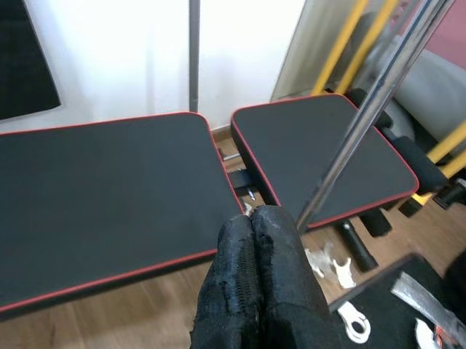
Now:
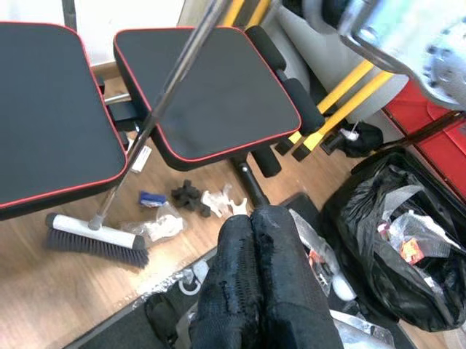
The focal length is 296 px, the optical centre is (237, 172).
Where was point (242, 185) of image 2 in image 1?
[345, 245]
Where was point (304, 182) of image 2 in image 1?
[417, 242]
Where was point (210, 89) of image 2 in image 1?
[313, 152]
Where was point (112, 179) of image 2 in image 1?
hidden
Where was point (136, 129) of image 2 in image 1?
[249, 193]
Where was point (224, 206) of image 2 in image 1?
[326, 265]
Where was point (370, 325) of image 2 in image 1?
out of view
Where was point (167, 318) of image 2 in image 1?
out of view
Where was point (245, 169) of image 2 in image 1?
[346, 226]
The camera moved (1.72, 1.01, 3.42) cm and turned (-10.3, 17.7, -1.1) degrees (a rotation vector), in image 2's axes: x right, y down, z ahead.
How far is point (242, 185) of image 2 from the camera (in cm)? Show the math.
Same point in image 1: (345, 245)
Lens distortion: small
Corrected for the turn = (345, 245) rotated by (10.3, -17.7, 1.1) degrees = (247, 188)
Shift in x = 247 − 242 = 5 px, too small to triangulate
Depth by eye ≈ 103.6 cm
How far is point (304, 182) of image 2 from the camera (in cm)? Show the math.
Same point in image 1: (417, 242)
Lens distortion: small
Corrected for the turn = (417, 242) rotated by (10.3, -17.7, 1.1) degrees = (305, 184)
Shift in y = 184 − 182 = 2 px, too small to triangulate
Depth by eye ≈ 118.3 cm
